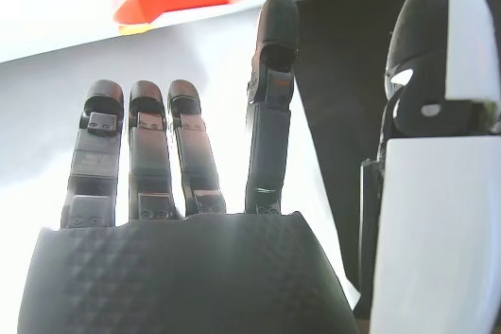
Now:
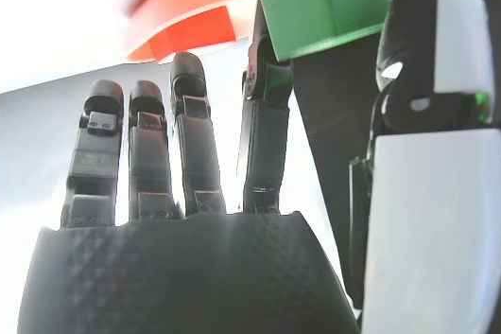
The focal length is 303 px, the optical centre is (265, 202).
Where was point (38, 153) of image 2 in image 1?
[27, 130]
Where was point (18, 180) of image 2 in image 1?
[7, 157]
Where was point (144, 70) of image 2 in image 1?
[137, 46]
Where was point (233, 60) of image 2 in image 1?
[230, 38]
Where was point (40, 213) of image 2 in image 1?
[30, 192]
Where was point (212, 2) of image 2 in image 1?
out of view
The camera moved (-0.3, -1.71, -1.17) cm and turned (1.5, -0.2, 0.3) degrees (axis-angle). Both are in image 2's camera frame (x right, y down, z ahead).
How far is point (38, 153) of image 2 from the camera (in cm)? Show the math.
In image 1: (27, 130)
Lens distortion: too large to triangulate
Depth ≈ 40.0 cm
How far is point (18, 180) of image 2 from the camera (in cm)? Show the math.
In image 1: (7, 157)
Lens distortion: too large to triangulate
Depth ≈ 39.0 cm
